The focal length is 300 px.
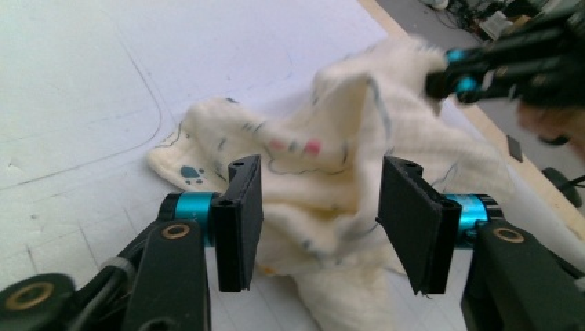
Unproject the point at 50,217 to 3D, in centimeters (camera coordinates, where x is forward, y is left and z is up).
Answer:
(13.6, 11.1, -2.4)

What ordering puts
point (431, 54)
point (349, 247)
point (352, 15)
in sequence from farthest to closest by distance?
point (352, 15) > point (431, 54) > point (349, 247)

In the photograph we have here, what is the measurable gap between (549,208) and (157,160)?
1.330 ft

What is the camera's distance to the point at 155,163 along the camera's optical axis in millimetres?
168

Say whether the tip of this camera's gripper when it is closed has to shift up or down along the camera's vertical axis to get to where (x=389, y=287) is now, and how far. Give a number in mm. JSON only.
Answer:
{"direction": "down", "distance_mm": 71}

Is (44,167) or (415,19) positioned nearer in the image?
(44,167)

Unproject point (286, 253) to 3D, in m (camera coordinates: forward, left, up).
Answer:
(0.140, 0.003, -0.041)

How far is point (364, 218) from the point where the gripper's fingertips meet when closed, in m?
0.025

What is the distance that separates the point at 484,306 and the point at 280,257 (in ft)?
0.297

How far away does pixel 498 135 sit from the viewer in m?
0.410

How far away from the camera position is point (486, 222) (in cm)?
7.2

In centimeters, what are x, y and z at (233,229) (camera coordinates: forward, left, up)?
(7.1, 1.4, -1.5)

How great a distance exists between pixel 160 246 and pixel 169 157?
0.403 feet

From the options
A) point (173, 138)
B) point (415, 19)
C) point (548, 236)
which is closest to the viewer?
point (173, 138)

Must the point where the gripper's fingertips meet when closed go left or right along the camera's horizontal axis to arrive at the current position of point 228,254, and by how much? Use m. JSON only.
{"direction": "left", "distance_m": 0.025}

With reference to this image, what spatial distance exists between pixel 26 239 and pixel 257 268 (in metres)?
0.105

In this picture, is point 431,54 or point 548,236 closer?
point 431,54

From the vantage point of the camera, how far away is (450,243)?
69mm

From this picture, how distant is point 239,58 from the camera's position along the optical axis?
250 millimetres

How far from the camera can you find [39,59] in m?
0.175

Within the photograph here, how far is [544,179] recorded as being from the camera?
0.401 metres

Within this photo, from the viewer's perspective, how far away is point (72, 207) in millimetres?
142

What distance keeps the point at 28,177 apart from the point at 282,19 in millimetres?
259

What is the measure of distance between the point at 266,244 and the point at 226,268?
70 mm

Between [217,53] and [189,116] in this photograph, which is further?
[217,53]

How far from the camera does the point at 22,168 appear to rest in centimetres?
14.2

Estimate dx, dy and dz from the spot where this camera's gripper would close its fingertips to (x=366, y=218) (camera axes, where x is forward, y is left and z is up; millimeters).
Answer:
(6, -20, -14)
